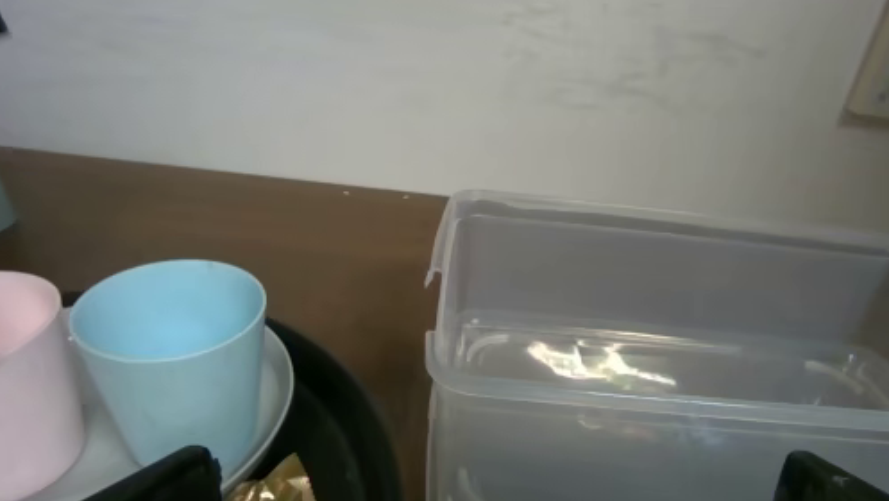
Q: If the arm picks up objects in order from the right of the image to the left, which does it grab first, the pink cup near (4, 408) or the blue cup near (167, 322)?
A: the blue cup
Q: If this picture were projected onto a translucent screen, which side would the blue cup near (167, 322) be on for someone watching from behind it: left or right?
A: right
